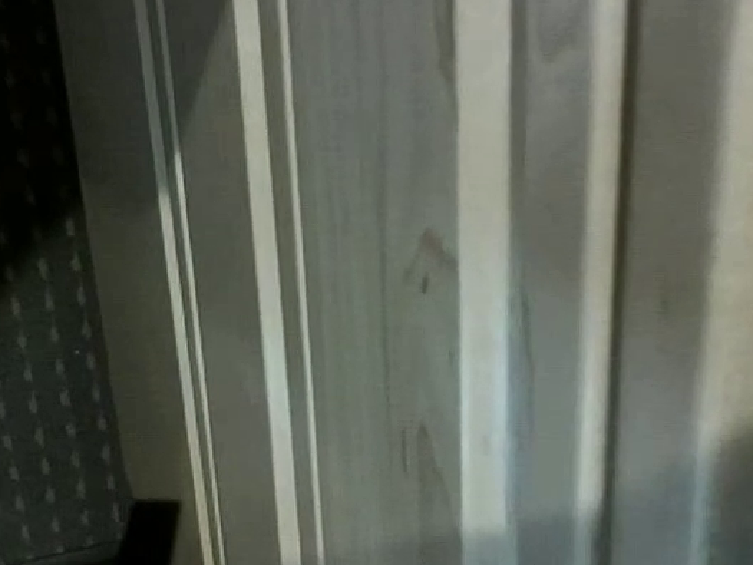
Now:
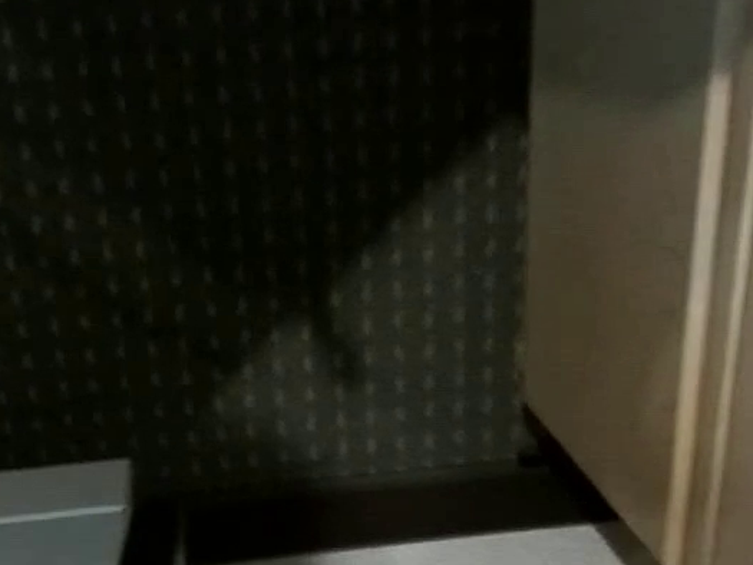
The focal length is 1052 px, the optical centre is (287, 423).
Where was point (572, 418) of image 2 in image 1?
hidden
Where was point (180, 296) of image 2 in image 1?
out of view
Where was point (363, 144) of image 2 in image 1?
out of view
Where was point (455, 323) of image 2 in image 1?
[62, 406]
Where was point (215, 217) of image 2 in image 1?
out of view
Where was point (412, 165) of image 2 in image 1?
out of view
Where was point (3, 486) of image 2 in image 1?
out of view
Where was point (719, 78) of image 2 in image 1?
[163, 197]
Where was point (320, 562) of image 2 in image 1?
out of view
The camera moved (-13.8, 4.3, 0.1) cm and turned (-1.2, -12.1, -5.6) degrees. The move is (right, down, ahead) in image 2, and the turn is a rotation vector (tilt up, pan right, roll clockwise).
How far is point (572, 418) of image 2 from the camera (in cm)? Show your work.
Same point in image 1: hidden, so can't triangulate
Depth by eye ≈ 71.5 cm
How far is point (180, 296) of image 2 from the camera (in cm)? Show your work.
Same point in image 1: out of view, so can't triangulate
Depth by eye ≈ 85.8 cm
